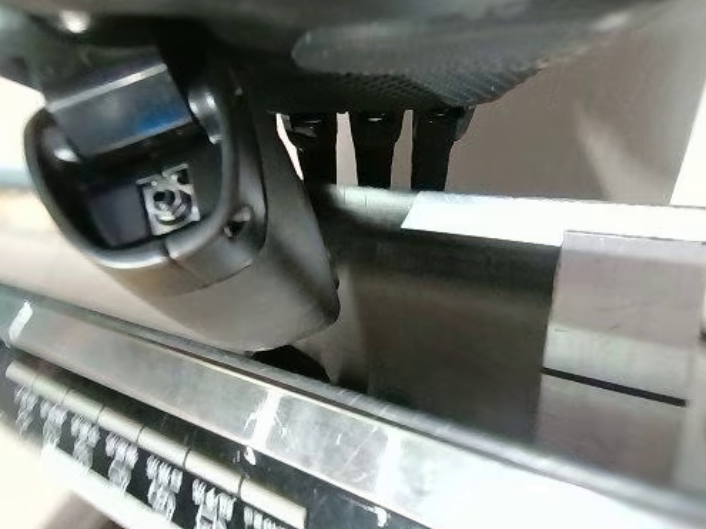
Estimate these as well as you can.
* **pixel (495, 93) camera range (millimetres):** 72
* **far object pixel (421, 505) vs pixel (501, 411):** pixel (501, 411)
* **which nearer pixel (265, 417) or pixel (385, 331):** pixel (265, 417)
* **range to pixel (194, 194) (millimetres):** 54
